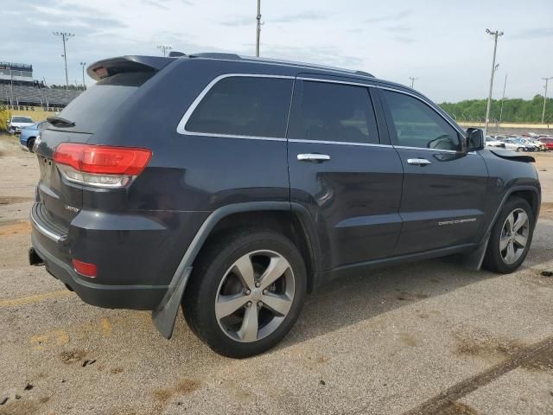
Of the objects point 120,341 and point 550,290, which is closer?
point 120,341

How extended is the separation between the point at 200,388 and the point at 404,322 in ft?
5.62

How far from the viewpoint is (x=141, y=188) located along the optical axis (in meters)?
2.54

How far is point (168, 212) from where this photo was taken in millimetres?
2607

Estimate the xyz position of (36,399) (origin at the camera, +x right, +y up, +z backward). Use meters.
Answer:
(-1.28, -1.02, -2.55)

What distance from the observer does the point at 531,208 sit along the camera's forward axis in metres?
5.15

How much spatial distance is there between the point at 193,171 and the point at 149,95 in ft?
1.66

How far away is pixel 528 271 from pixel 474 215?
1.24m

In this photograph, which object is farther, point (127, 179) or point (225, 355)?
point (225, 355)

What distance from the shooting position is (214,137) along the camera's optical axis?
110 inches

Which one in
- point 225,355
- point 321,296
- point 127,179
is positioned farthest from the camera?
point 321,296

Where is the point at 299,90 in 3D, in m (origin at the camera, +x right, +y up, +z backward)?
(0.16, 0.80, -3.27)

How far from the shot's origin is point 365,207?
11.4 ft

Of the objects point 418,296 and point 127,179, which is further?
point 418,296

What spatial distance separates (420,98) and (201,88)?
6.88 ft

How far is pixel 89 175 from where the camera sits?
254cm

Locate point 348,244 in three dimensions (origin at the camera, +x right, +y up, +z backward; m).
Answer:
(0.52, -0.26, -3.44)

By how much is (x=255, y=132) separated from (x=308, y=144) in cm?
40

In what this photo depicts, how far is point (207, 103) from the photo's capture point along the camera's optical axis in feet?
9.35

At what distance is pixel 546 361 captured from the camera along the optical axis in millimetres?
3104

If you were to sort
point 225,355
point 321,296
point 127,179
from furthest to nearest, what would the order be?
1. point 321,296
2. point 225,355
3. point 127,179

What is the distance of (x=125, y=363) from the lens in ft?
9.67

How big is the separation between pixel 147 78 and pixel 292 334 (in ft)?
6.45
